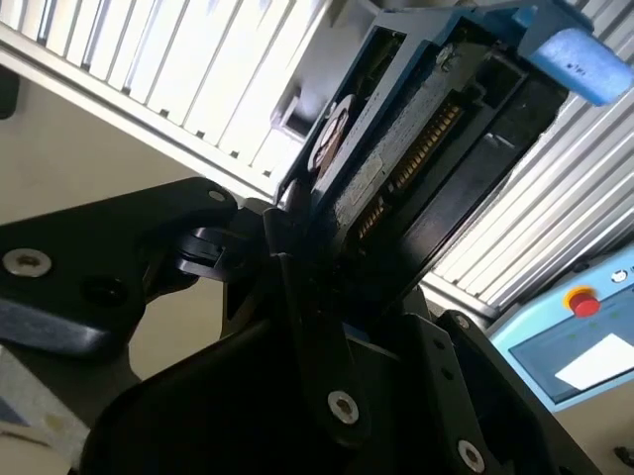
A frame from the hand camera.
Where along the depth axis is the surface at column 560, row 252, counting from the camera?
48.3 cm.
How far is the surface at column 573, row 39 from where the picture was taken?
I'd estimate 7.4 cm.
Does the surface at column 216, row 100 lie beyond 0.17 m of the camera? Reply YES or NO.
YES
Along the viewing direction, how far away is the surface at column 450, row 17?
Estimated at 9.7 cm.
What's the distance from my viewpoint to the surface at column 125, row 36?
Roughly 36.0 cm.
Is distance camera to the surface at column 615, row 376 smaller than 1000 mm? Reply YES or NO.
YES
